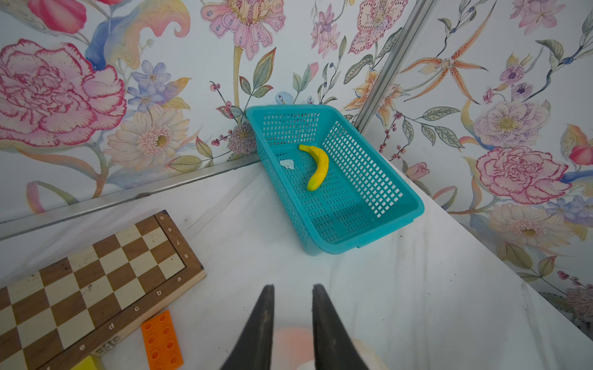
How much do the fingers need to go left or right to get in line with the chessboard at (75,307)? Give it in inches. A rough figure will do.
left by 10
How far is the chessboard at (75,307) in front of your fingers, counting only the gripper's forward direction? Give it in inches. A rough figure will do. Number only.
4
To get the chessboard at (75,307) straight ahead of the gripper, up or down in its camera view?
down
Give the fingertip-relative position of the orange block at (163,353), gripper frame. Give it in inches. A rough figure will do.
left by 6; down by 8; forward by 3
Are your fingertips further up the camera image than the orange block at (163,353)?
yes
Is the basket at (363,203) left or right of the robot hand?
right
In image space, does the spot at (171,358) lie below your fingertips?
yes
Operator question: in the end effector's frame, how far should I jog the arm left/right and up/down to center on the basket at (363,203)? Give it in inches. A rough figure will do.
right by 7; down by 7
